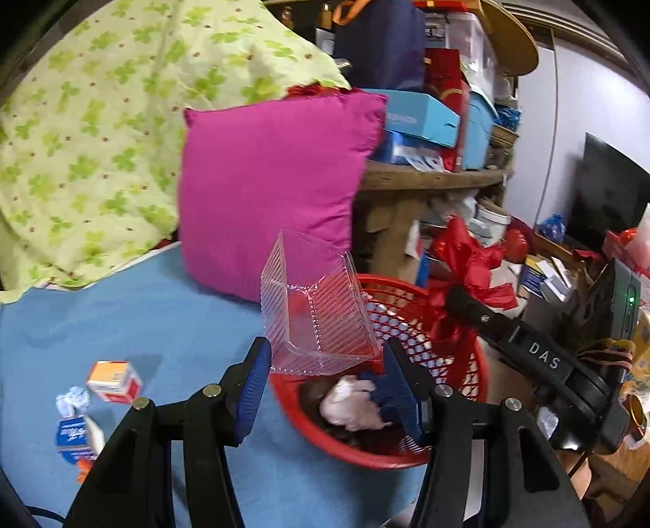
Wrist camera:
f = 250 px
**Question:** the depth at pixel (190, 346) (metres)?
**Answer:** 0.364 metres.

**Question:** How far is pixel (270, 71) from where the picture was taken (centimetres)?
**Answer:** 42.1 centimetres.

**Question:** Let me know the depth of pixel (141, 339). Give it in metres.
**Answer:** 0.359 metres.

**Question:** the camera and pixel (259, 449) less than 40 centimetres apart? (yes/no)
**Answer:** Yes.

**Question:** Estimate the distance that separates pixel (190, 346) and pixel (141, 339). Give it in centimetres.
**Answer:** 11.4 centimetres.

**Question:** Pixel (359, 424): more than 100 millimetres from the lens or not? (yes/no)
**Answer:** Yes.

